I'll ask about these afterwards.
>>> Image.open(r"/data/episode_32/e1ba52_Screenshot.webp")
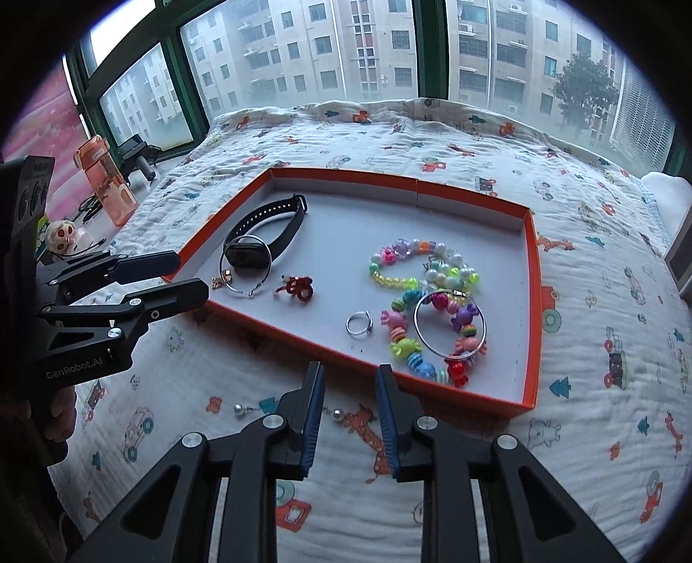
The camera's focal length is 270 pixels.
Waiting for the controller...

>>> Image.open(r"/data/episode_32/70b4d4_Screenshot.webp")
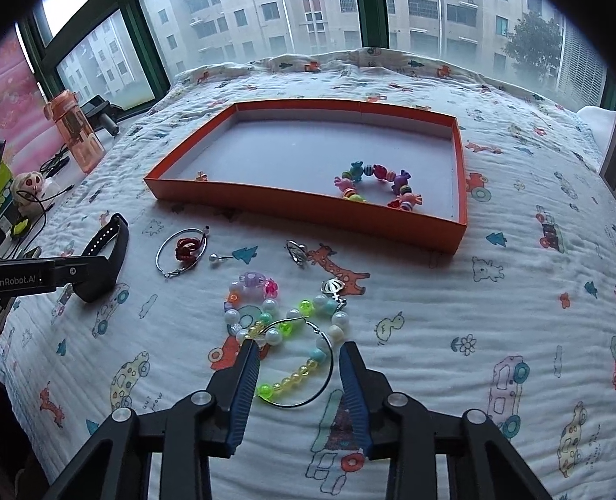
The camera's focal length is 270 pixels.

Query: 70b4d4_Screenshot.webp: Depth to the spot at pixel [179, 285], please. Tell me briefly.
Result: Maybe 186mm.
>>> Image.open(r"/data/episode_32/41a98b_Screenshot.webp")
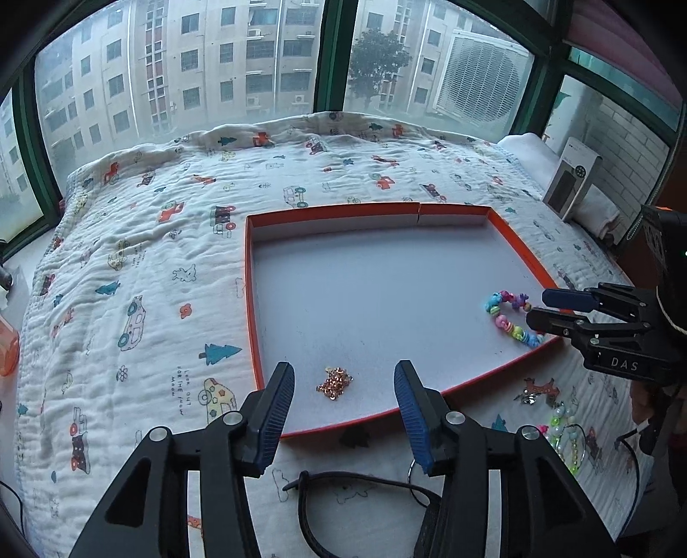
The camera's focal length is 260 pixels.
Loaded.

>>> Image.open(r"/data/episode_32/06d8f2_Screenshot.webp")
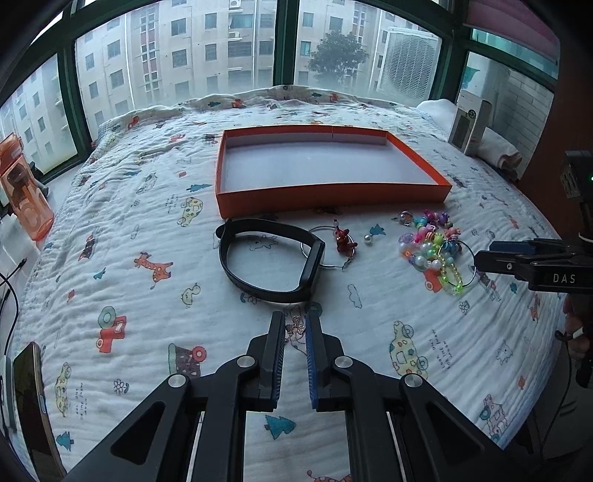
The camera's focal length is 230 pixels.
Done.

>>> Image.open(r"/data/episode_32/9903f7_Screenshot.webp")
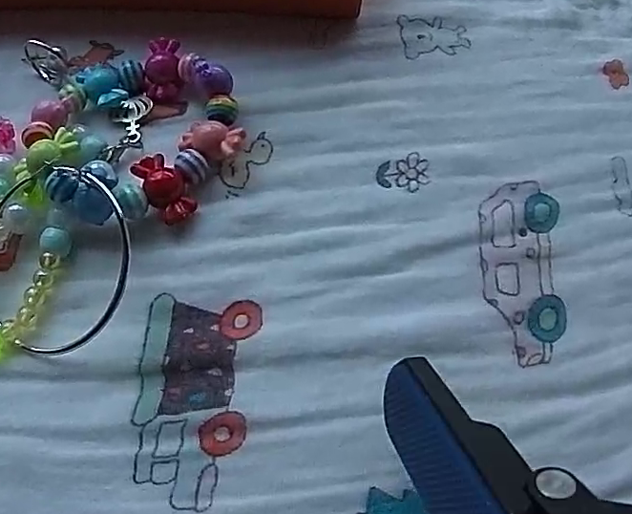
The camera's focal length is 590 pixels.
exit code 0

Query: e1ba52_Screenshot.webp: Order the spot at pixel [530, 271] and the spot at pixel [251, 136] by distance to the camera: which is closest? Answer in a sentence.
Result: I'd say the spot at pixel [530, 271].
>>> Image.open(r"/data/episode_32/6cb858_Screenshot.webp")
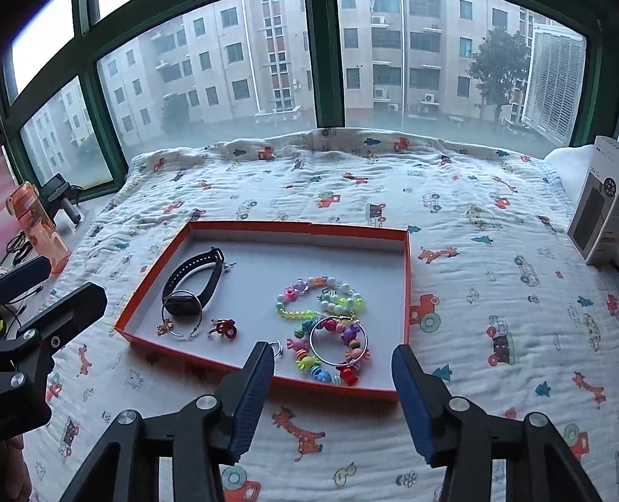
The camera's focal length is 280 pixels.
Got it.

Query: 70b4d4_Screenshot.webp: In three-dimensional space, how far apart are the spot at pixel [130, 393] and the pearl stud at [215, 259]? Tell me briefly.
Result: Close to 116mm.
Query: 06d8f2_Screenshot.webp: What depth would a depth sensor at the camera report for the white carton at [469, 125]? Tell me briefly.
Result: Close to 392mm.
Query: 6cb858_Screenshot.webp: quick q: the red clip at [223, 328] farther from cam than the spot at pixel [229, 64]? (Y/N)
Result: N
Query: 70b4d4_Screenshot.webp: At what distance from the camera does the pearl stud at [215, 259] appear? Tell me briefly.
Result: Somewhere near 192mm.
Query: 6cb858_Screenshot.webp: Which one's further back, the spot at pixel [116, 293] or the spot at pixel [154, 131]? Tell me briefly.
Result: The spot at pixel [154, 131].
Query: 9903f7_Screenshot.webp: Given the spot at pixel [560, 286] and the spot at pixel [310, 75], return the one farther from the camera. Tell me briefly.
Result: The spot at pixel [310, 75].
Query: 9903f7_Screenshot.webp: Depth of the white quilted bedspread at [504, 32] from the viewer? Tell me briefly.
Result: 202mm from the camera.
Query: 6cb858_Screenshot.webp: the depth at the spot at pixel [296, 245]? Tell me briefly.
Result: Close to 357mm.
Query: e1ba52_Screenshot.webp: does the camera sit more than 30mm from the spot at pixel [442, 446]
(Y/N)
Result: Y
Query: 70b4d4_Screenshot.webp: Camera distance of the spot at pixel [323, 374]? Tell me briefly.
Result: About 133mm.
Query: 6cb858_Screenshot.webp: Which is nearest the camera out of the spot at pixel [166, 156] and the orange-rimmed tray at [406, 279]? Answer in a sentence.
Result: The closer one is the orange-rimmed tray at [406, 279].
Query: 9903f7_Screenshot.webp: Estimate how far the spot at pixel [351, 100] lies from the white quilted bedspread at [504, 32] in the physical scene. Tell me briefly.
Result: Looks like 72mm.
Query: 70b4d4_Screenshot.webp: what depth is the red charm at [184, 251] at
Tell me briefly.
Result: 194mm or so.
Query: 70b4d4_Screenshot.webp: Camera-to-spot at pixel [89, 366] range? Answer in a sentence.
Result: It's 145mm away.
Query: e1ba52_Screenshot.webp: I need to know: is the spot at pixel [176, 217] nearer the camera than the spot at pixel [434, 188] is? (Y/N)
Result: N
